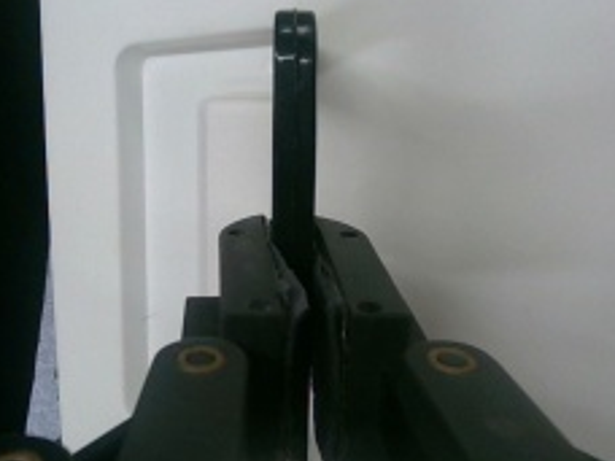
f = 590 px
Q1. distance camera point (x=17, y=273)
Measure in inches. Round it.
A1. Around 45 inches.

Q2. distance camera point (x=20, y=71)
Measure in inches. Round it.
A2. Around 41 inches.

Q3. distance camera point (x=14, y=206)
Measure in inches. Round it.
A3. Around 43 inches.

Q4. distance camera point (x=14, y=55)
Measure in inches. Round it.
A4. Around 40 inches.

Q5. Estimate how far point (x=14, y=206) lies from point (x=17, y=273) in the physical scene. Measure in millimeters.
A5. approx 142 millimeters

